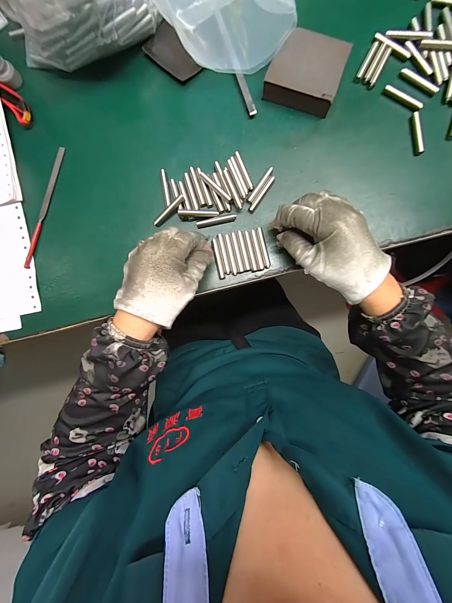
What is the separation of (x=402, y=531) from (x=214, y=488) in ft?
0.365

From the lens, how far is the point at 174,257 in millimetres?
229

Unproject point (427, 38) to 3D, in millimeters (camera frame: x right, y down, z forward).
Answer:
(238, -310, 286)

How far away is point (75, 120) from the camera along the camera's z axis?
315 millimetres

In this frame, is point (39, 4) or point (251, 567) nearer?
point (251, 567)

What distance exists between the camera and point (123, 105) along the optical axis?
0.316 meters

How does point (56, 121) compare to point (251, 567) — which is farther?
point (56, 121)

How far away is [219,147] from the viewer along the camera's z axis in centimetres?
29.8

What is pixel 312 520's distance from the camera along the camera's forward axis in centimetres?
15.9

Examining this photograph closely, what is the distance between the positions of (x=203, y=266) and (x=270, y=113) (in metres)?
0.212

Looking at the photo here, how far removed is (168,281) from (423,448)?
0.251 m

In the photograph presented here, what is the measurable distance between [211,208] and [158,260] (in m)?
0.112

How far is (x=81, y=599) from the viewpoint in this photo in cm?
14.9

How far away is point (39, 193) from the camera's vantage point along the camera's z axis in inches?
12.00

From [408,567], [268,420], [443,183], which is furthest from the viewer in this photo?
[443,183]

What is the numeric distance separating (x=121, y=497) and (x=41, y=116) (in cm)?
44.6

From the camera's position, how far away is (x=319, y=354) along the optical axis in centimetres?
44.0

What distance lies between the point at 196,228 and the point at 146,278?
0.340ft

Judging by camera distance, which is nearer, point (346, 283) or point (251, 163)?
point (346, 283)

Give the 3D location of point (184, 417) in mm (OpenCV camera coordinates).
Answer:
(-43, 120, 251)

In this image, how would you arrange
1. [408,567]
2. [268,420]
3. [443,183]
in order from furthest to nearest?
[443,183] → [268,420] → [408,567]

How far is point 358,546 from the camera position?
0.463 feet

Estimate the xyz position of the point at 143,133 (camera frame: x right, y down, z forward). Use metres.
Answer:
(-0.106, -0.214, 0.310)
